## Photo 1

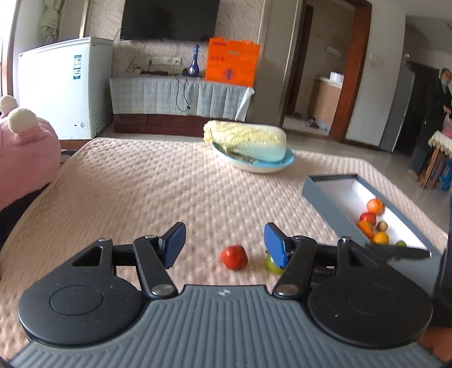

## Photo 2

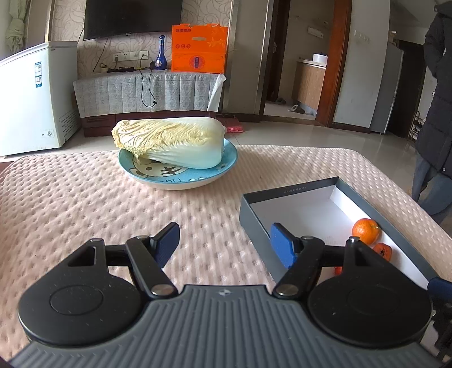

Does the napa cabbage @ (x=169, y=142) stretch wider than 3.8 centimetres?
yes
